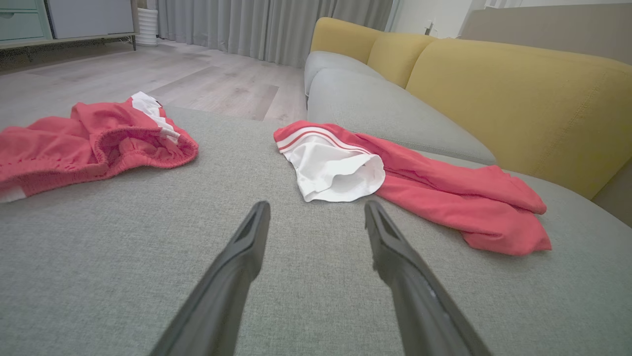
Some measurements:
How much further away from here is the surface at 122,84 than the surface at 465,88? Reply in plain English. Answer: By about 47.2 cm.
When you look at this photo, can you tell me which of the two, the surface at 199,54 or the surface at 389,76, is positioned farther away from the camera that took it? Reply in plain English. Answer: The surface at 199,54, it's more distant.
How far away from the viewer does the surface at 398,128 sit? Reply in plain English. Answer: It's 69.4 cm away.
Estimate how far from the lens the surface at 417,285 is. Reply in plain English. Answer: Roughly 6.7 cm.
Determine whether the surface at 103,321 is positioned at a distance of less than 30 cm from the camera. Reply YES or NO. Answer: YES
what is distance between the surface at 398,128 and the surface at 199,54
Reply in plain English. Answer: I get 299.1 cm.
